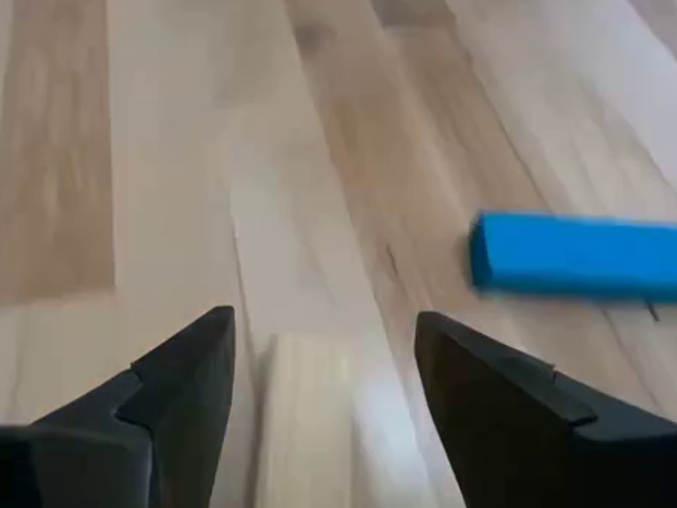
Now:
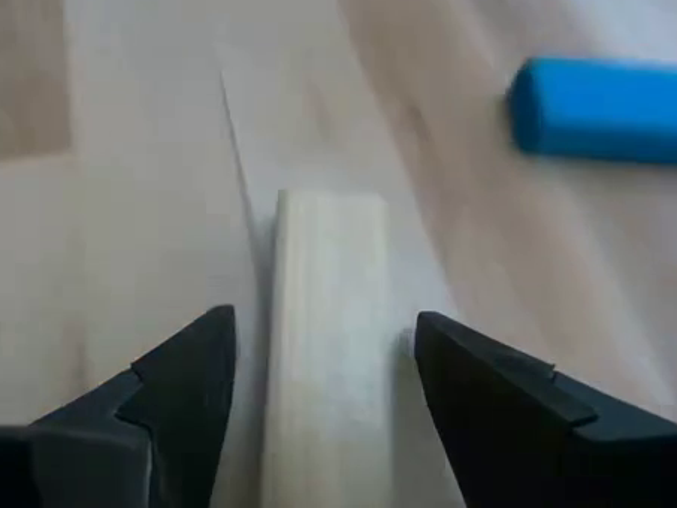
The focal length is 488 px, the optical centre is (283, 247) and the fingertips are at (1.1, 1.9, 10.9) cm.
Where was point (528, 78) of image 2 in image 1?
[480, 229]
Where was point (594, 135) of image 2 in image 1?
[533, 281]
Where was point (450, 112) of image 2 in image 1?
[418, 254]
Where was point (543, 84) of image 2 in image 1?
[489, 236]
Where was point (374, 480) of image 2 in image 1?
out of view
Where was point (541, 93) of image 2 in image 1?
[488, 243]
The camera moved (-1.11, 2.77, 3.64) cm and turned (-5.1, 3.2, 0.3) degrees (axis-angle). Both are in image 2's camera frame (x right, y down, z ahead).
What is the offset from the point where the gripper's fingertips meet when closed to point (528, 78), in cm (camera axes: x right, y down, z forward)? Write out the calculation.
Same point in image 1: (480, 229)
Lens distortion: small
With the camera's turn undone = (480, 229) rotated by (5.1, -3.2, -0.3) degrees = (450, 185)
Parallax in y = 185 - 78 = 107 px
Pixels from centre = 185 - 247 = -62 px
Depth = (focal length * move down - pixels from centre * move ahead) / parallax = (488 * 2.77 - (-62) * 3.64) / 107 = (1351.76 - (-225.68)) / 107 = 1577.44 / 107 = 14.7 cm
Right of the camera = (x - centre x) * depth / focal length = (528 - 283) * 14.7 / 488 = 7.4 cm
Down from the camera = (y - centre y) * depth / focal length = (78 - 247) * 14.7 / 488 = -5.1 cm
From the fingertips = (right, down, depth) - fingertips = (7.4, -5.1, 14.7) - (1.1, 1.9, 10.9) = (6.3, -7.0, 3.8) cm
If I closed now, would that point be between the fingertips? no
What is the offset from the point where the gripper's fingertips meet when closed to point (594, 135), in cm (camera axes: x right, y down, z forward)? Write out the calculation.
Same point in image 1: (533, 281)
Lens distortion: small
With the camera's turn undone = (533, 281) rotated by (5.1, -3.2, -0.3) degrees = (499, 236)
Parallax in y = 236 - 135 = 101 px
Pixels from centre = 236 - 247 = -11 px
Depth = (focal length * move down - pixels from centre * move ahead) / parallax = (488 * 2.77 - (-11) * 3.64) / 101 = (1351.76 - (-40.04)) / 101 = 1391.8 / 101 = 13.8 cm
Right of the camera = (x - centre x) * depth / focal length = (594 - 283) * 13.8 / 488 = 8.8 cm
Down from the camera = (y - centre y) * depth / focal length = (135 - 247) * 13.8 / 488 = -3.2 cm
From the fingertips = (right, down, depth) - fingertips = (8.8, -3.2, 13.8) - (1.1, 1.9, 10.9) = (7.7, -5.1, 2.9) cm
If I closed now, would that point be between the fingertips? no
